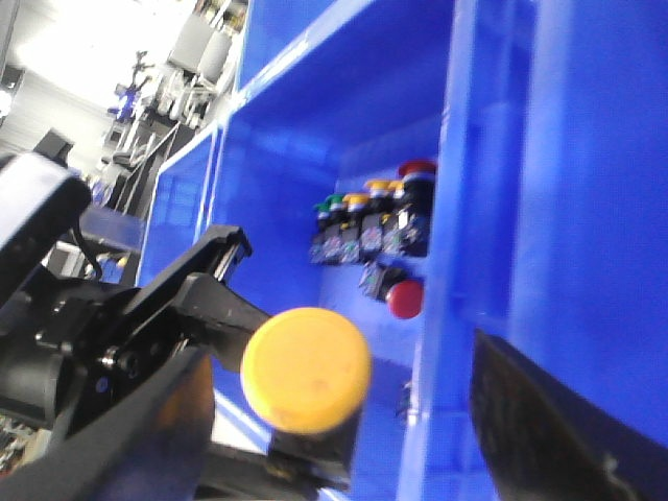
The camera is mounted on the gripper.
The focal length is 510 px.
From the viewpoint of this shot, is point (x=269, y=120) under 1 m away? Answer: Yes.
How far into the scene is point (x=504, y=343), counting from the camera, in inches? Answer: 4.3 in or so.
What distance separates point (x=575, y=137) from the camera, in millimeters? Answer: 194 mm from the camera.
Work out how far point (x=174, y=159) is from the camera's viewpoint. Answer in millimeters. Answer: Roughly 891 mm.
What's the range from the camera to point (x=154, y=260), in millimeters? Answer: Approximately 996 mm.
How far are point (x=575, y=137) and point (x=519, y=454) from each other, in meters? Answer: Around 0.140 m, point to point.
